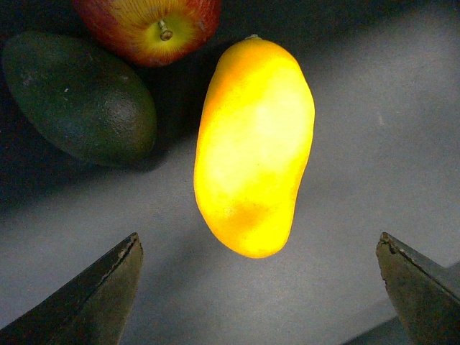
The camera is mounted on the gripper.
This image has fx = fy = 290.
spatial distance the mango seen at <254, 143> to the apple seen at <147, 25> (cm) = 7.8
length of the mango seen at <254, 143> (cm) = 11.2
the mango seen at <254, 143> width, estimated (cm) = 5.9
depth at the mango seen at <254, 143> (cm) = 13.5
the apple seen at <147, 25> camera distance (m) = 0.140
